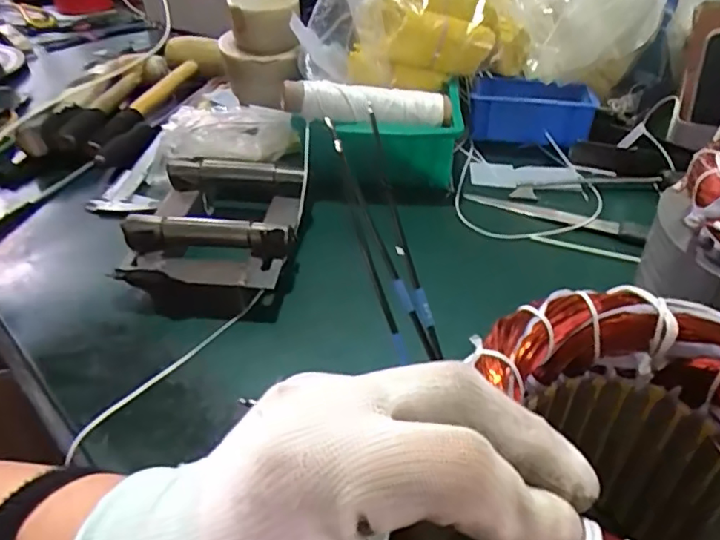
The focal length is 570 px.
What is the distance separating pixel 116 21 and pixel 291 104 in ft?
2.10

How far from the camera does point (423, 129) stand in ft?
1.87

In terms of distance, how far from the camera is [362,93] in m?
0.59

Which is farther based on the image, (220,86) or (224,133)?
(220,86)

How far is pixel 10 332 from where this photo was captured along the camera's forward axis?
1.515ft

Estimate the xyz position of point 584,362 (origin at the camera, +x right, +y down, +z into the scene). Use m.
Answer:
(0.096, 0.039, 0.239)

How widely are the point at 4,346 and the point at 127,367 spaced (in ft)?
0.36

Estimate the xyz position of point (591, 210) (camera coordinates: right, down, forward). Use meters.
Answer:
(0.244, -0.063, 0.593)

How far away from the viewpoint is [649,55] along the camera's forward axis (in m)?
0.73

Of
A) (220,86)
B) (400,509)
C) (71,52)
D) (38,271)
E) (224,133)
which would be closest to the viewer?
(400,509)

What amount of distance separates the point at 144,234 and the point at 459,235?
0.981ft

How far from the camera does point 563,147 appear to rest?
651 millimetres

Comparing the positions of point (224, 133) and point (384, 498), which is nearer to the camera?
point (384, 498)

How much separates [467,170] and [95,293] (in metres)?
0.40

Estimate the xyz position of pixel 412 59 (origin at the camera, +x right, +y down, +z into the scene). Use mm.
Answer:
(59, -236, 638)

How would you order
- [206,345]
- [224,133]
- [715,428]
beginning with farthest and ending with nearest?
[224,133]
[206,345]
[715,428]

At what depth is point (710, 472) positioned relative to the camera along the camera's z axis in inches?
8.94

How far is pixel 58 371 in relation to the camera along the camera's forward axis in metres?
0.43

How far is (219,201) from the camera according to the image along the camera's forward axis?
0.60m

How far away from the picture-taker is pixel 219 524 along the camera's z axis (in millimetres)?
154

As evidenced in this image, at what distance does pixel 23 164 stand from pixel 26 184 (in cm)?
2.5

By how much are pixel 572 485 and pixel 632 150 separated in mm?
599

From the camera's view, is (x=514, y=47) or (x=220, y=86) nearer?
(x=514, y=47)
